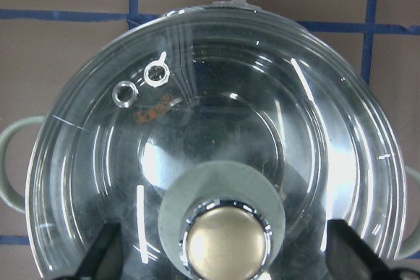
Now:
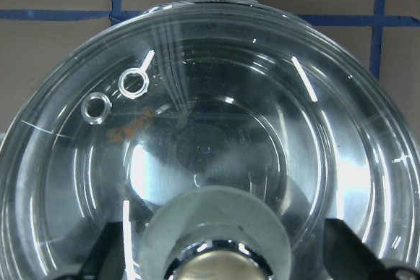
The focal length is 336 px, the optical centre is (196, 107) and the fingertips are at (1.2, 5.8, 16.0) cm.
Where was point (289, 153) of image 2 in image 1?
[286, 145]
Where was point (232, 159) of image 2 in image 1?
[235, 149]
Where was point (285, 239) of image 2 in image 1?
[280, 206]
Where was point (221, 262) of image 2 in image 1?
[228, 216]
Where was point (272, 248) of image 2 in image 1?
[270, 213]
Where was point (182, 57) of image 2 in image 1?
[192, 56]
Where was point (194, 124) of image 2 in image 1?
[201, 117]
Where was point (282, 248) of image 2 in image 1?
[278, 213]
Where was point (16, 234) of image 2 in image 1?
[49, 204]
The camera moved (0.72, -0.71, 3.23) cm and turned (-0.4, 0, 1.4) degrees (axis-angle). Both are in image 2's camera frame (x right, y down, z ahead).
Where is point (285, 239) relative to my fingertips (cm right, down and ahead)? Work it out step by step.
Same point in image 1: (280, 206)
Lens distortion: small
Corrected for the turn = (280, 206) rotated by (0.4, 0, -1.4) degrees = (282, 201)
Parallax in y = 201 - 239 = -38 px
Pixels from centre = 201 - 107 = 94 px
Depth = (focal length * move down - pixels from centre * move ahead) / parallax = (336 * (-0.71) - 94 * 3.23) / (-38) = (-238.56 - 303.62) / (-38) = -542.18 / (-38) = 14.3 cm
Right of the camera = (x - centre x) * depth / focal length = (285 - 196) * 14.3 / 336 = 3.8 cm
Down from the camera = (y - centre y) * depth / focal length = (239 - 107) * 14.3 / 336 = 5.6 cm
Offset = (right, down, depth) - fingertips = (3.8, 5.6, 14.3) - (1.2, 5.8, 16.0) = (2.6, -0.2, -1.7) cm
Between the fingers? maybe
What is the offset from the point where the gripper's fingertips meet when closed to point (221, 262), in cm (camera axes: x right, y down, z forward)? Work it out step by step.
Same point in image 1: (228, 216)
Lens distortion: small
Corrected for the turn = (228, 216) rotated by (0.4, 0, -1.4) degrees = (231, 213)
Parallax in y = 213 - 262 = -49 px
Pixels from centre = 213 - 107 = 106 px
Depth = (focal length * move down - pixels from centre * move ahead) / parallax = (336 * (-0.71) - 106 * 3.23) / (-49) = (-238.56 - 342.38) / (-49) = -580.94 / (-49) = 11.9 cm
Right of the camera = (x - centre x) * depth / focal length = (221 - 196) * 11.9 / 336 = 0.9 cm
Down from the camera = (y - centre y) * depth / focal length = (262 - 107) * 11.9 / 336 = 5.5 cm
Offset = (right, down, depth) - fingertips = (0.9, 5.5, 11.9) - (1.2, 5.8, 16.0) = (-0.3, -0.3, -4.1) cm
Between the fingers? maybe
